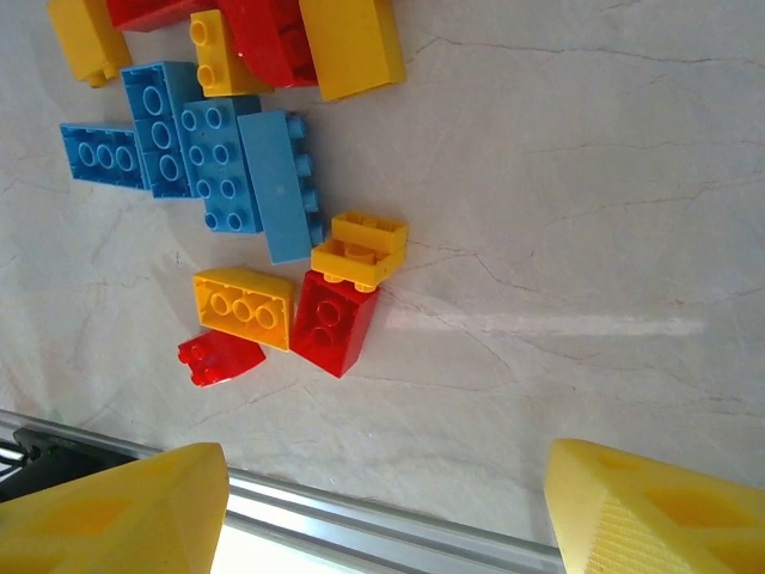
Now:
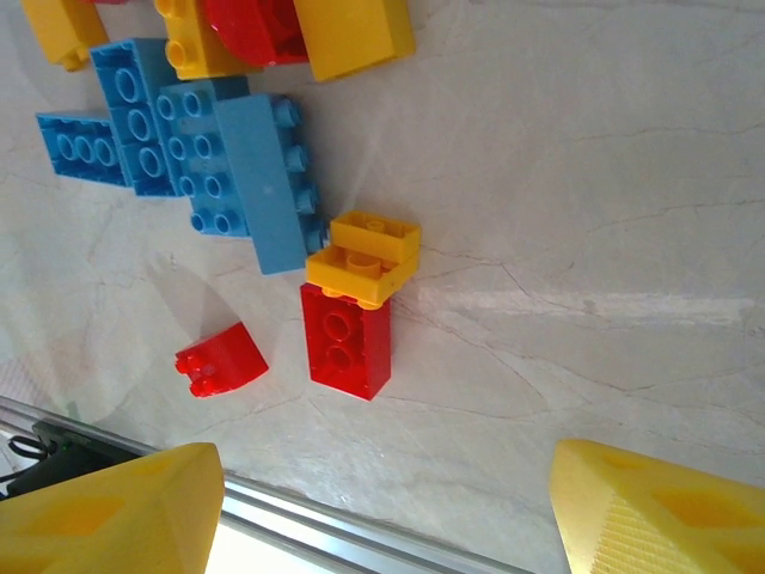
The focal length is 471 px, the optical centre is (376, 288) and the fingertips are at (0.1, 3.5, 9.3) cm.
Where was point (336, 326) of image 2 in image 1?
[328, 313]
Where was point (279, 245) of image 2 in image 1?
[288, 238]
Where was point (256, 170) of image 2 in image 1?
[270, 173]
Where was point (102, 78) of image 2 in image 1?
[130, 94]
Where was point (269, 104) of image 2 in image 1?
[284, 118]
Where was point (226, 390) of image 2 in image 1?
[225, 378]
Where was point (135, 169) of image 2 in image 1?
[154, 173]
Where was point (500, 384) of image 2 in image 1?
[474, 360]
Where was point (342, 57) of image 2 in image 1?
[347, 82]
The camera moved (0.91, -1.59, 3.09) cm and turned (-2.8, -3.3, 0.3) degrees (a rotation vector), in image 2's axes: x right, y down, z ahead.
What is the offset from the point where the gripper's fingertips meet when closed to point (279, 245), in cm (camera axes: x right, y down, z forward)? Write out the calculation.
Match in image 1: (288, 238)
Lens distortion: small
Without the rotation = (288, 238) rotated by (2.8, 3.3, -0.3) degrees = (315, 216)
Shift in x = 315 - 279 = 36 px
Pixels from centre = 315 - 376 = -61 px
Depth = (focal length * move right - pixels from centre * move ahead) / shift = (471 * 0.91 - (-61) * 3.09) / 36 = (428.61 - (-188.49)) / 36 = 617.1 / 36 = 17.1 cm
Right of the camera = (x - centre x) * depth / focal length = (279 - 376) * 17.1 / 471 = -3.5 cm
Down from the camera = (y - centre y) * depth / focal length = (245 - 288) * 17.1 / 471 = -1.6 cm
Offset = (right, down, depth) - fingertips = (-3.5, -1.6, 17.1) - (0.1, 3.5, 9.3) = (-3.6, -5.1, 7.8) cm
Would closing now pinch that exact spot? no
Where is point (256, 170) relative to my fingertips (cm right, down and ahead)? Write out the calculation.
Match in image 1: (270, 173)
Lens distortion: small
Without the rotation = (270, 173) rotated by (2.8, 3.3, -0.3) degrees = (296, 150)
Shift in x = 296 - 256 = 40 px
Pixels from centre = 296 - 376 = -80 px
Depth = (focal length * move right - pixels from centre * move ahead) / shift = (471 * 0.91 - (-80) * 3.09) / 40 = (428.61 - (-247.2)) / 40 = 675.81 / 40 = 16.9 cm
Right of the camera = (x - centre x) * depth / focal length = (256 - 376) * 16.9 / 471 = -4.3 cm
Down from the camera = (y - centre y) * depth / focal length = (170 - 288) * 16.9 / 471 = -4.2 cm
Offset = (right, down, depth) - fingertips = (-4.3, -4.2, 16.9) - (0.1, 3.5, 9.3) = (-4.4, -7.7, 7.6) cm
Would closing now pinch that exact spot? no
